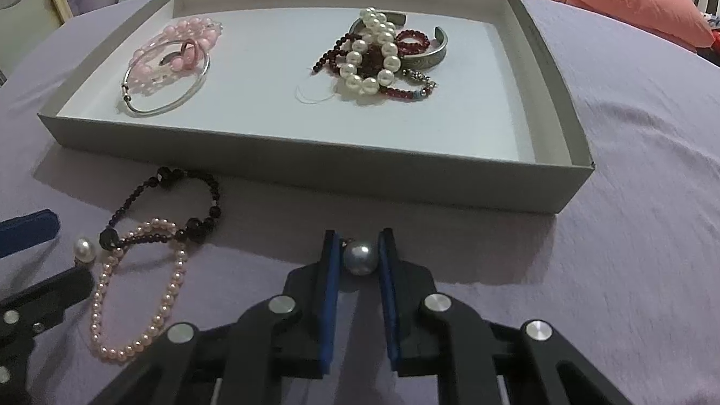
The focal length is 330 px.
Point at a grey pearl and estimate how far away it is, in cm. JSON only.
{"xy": [359, 258], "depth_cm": 11.5}
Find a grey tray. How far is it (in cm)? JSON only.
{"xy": [307, 160], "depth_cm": 12.5}
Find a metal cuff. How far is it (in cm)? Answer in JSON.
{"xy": [439, 51], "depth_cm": 19.6}
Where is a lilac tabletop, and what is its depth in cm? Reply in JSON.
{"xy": [630, 241], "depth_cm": 11.9}
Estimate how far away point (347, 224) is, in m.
0.135
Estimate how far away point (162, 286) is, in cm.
11.6
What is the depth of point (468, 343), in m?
0.062
